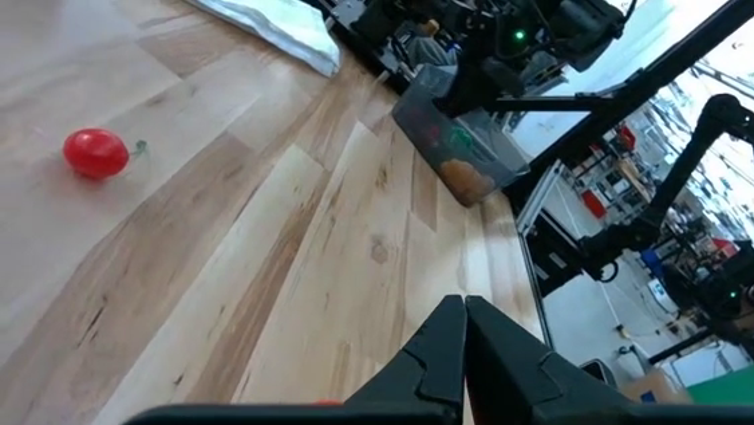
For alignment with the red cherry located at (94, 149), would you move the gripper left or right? Left.
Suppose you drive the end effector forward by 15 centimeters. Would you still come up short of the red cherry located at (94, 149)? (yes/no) No.
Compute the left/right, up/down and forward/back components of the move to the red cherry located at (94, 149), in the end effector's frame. Left 17.5 centimeters / up 2.6 centimeters / forward 11.6 centimeters.
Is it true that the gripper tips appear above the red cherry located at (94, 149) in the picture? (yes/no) No.
